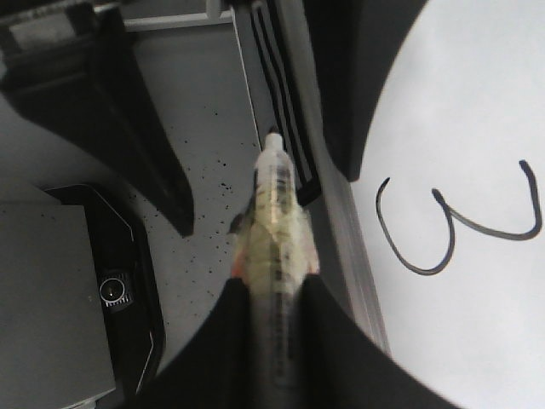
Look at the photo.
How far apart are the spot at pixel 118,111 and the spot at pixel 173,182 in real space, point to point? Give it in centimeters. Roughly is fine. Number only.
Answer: 3
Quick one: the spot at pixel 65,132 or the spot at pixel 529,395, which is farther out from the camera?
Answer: spot at pixel 529,395
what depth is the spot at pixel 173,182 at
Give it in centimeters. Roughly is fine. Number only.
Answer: 12
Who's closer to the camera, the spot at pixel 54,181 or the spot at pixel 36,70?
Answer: spot at pixel 36,70
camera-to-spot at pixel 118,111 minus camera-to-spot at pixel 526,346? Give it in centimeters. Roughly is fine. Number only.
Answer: -11
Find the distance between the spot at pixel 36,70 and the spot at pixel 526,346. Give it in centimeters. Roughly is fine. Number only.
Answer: 23
